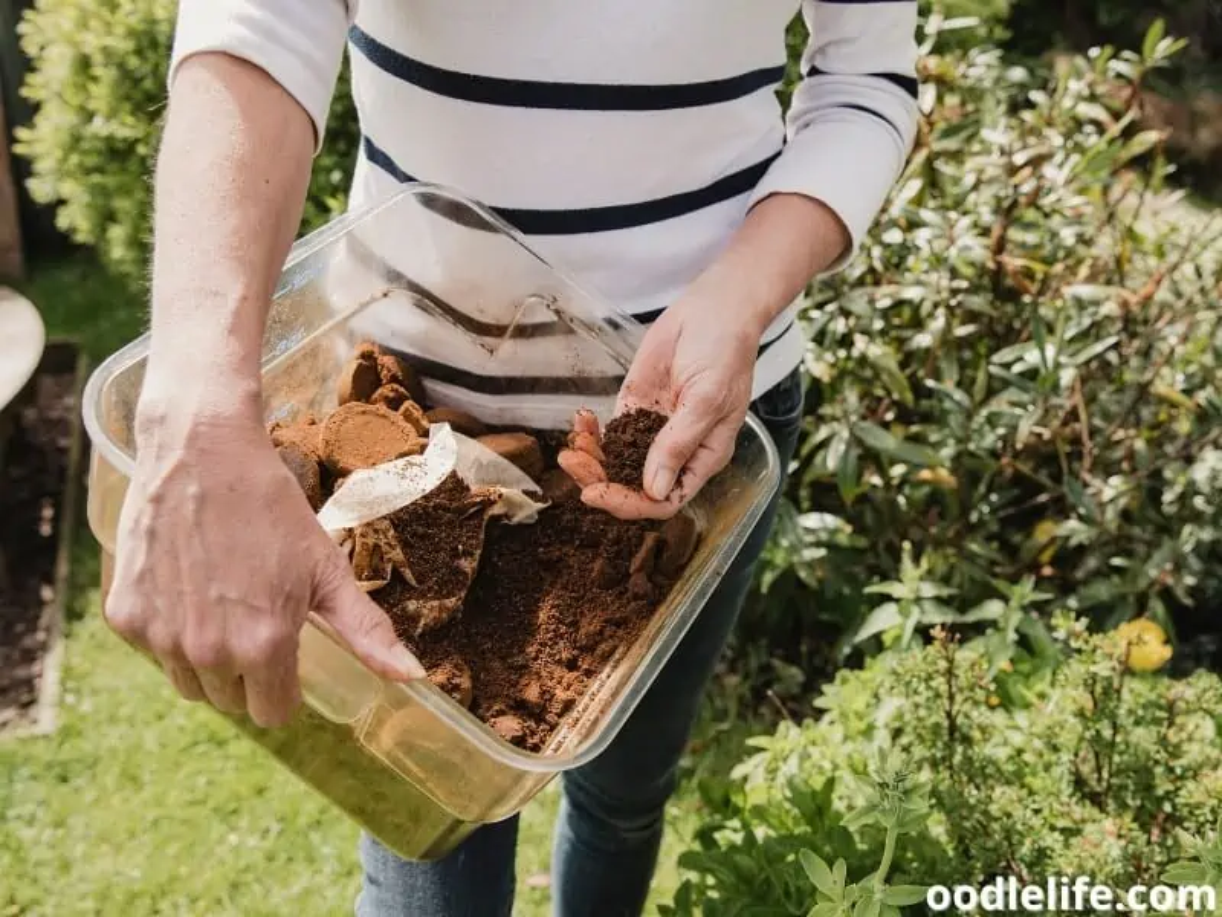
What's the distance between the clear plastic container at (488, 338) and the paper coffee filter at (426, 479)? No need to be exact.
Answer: about 0.16 meters
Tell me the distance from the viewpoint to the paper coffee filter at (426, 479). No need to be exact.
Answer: about 0.99 meters
